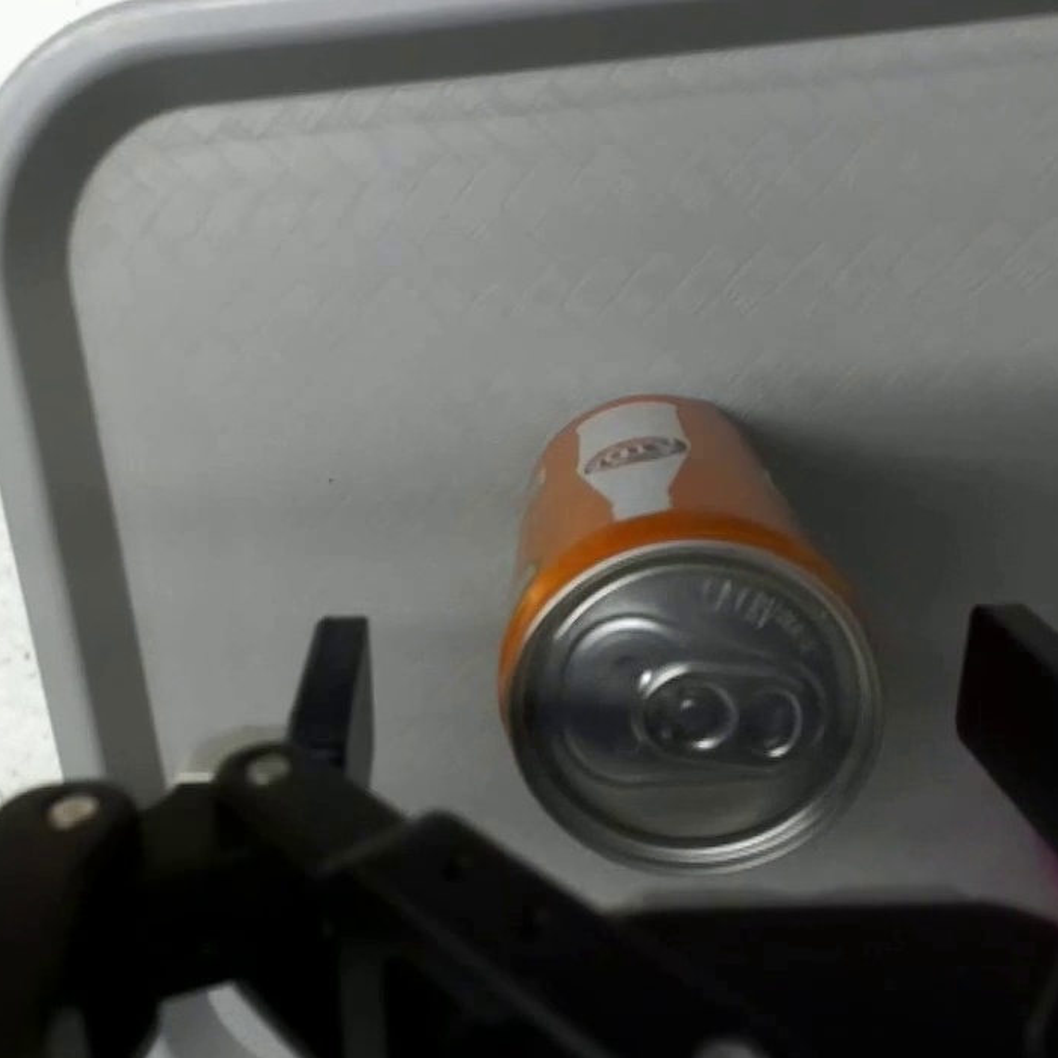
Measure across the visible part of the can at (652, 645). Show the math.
Physical span ≈ 5.1 cm
Edge pixels: (503, 708), (833, 570)
Span in pixels = sqrt((833 - 503)^2 + (708 - 570)^2) = 358 px
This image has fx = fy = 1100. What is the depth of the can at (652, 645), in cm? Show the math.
Distance = focal length * physical span / span in pixels = 1100 * 5.1 / 358 = 15.7 cm
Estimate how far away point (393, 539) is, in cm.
26.6
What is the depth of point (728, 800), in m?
0.164
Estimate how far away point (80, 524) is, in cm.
26.5
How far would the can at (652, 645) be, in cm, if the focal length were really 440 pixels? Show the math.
Distance = focal length * physical span / span in pixels = 440 * 5.1 / 358 = 6.3 cm
